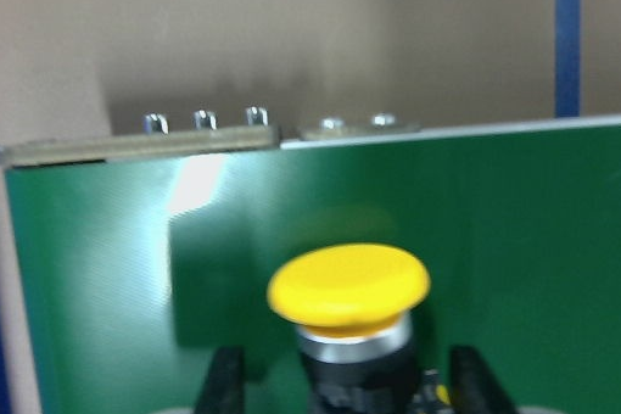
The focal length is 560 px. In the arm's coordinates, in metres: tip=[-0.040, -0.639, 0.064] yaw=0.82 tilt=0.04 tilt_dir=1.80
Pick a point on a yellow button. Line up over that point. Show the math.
Yellow button: at (346, 290)
Spot straight below the gripper: (353, 374)
Offset right in the image: about -0.004 m
Offset up in the image: about 0.033 m
Image right, in the arm's axes = (cos(yaw), sin(yaw)) = (cos(0.82), sin(0.82)) = (0.682, 0.731)
Image up, in the arm's axes = (-sin(yaw), cos(yaw)) = (-0.731, 0.682)
Move = offset right * image right + offset up * image up = -0.004 * (0.682, 0.731) + 0.033 * (-0.731, 0.682) = (-0.027, 0.020) m
New position = tip + move = (-0.040, -0.639) + (-0.027, 0.020) = (-0.067, -0.619) m
Length of the move = sqrt((-0.027)^2 + 0.020^2) = 0.034 m
Already lined up (within 0.02 m)? 0.034 >= 0.02, so no
